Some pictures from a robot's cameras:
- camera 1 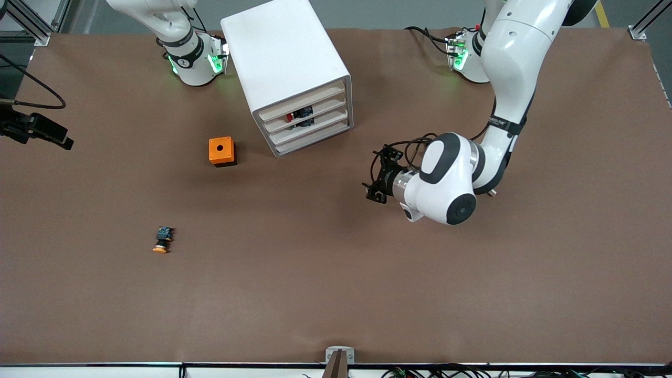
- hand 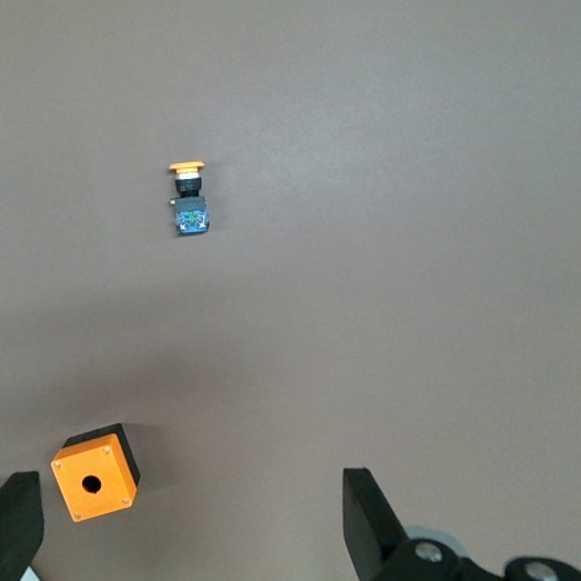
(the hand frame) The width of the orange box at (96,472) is 8.1 cm.
